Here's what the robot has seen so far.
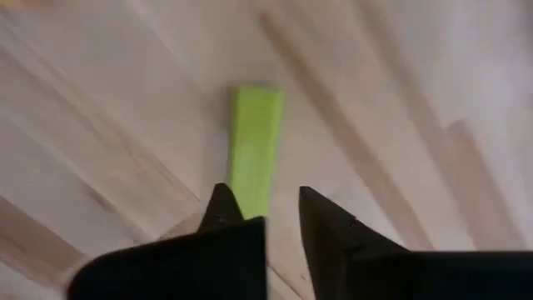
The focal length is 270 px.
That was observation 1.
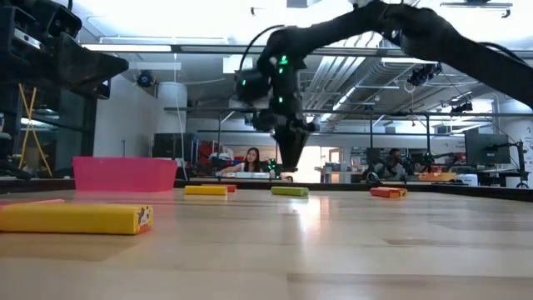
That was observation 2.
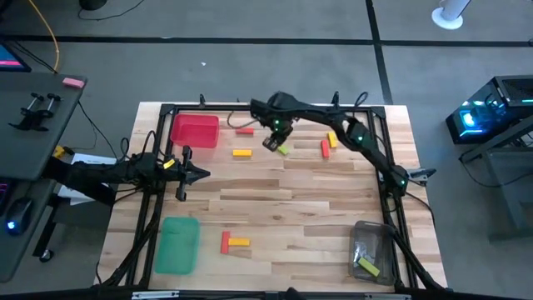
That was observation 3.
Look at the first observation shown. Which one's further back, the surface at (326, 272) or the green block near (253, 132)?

green block near (253, 132)

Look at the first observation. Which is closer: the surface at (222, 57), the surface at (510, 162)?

surface at (222, 57)

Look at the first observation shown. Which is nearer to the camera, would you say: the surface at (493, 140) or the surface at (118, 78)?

surface at (118, 78)

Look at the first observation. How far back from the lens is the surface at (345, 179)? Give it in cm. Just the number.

17.6

